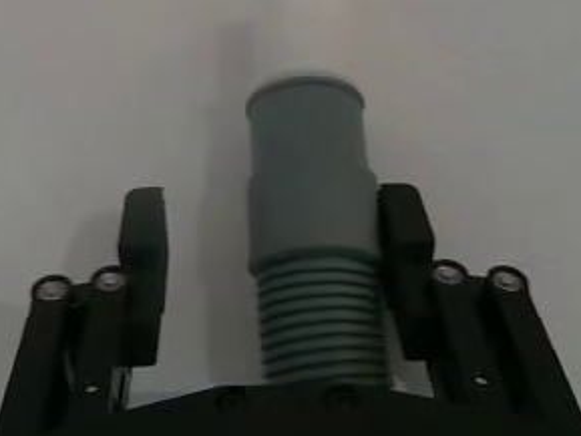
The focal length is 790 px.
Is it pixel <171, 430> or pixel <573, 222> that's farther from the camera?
Pixel <573, 222>
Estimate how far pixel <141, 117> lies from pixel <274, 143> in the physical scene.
0.030 m
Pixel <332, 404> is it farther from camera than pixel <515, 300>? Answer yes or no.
No
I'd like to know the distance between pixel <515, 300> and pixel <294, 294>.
0.039 m
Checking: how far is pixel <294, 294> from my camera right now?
0.149 m
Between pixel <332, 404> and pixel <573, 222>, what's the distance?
0.069 m
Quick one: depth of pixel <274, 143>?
0.159 m
